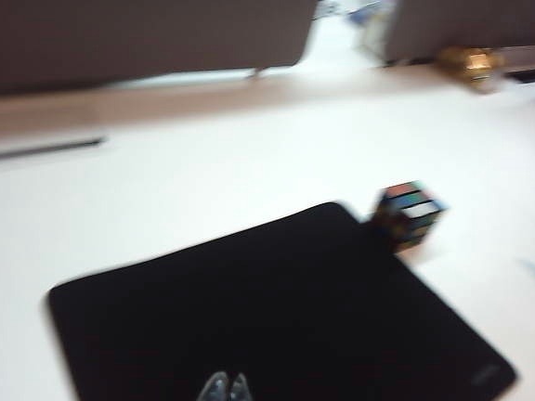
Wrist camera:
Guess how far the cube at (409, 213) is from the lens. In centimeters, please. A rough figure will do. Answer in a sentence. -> Seen from the camera, the cube at (409, 213) lies at a depth of 48 cm.
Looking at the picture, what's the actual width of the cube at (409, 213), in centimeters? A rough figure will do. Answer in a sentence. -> The cube at (409, 213) is roughly 8 cm across.
